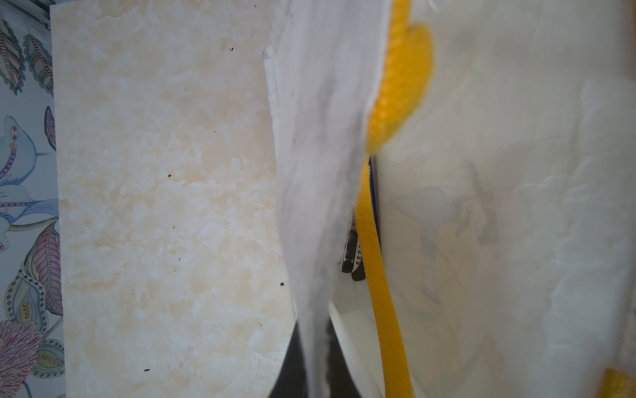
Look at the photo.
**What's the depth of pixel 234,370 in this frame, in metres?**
0.276 m

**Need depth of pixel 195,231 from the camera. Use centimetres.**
28.4 cm

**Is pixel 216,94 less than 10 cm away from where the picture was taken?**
No

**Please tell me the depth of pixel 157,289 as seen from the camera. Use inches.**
11.3 in

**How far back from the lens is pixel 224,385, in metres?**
0.276 m

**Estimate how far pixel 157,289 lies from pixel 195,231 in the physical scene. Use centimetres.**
8.7 cm

